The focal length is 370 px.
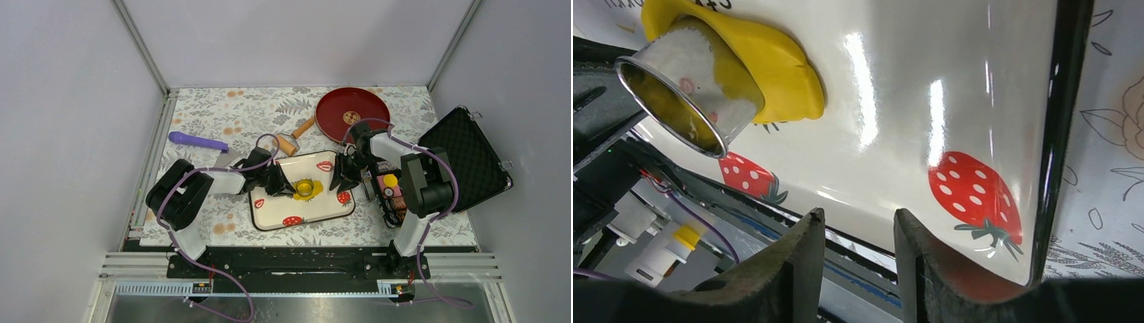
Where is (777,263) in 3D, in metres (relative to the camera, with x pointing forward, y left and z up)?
(0.086, 0.019, -0.024)

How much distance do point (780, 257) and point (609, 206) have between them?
0.504 metres

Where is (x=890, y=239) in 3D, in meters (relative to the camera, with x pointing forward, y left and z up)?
(0.252, -0.021, -0.053)

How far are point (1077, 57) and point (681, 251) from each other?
973 millimetres

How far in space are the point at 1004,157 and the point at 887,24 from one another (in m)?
0.062

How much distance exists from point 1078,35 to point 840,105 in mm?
95

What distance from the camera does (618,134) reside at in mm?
209

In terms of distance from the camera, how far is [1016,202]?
5.76 inches

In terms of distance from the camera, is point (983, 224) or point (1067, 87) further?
point (983, 224)

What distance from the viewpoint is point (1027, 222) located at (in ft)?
0.494

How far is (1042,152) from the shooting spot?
0.120 metres

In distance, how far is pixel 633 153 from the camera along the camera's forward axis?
0.491 metres

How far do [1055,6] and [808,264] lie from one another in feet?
0.293

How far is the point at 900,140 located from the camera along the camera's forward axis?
15.7cm

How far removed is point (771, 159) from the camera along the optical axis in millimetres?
254

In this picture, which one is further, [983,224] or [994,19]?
[983,224]

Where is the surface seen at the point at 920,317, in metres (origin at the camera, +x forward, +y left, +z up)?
(0.081, -0.014, -0.034)

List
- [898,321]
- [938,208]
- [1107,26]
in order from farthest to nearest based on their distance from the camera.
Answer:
1. [898,321]
2. [938,208]
3. [1107,26]

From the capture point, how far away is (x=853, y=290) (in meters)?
0.436

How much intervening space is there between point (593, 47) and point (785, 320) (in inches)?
7.67

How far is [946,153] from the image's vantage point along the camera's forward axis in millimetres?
147

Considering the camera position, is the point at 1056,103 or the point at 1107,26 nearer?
the point at 1107,26

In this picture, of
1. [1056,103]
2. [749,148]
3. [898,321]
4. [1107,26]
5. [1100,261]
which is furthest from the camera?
[898,321]
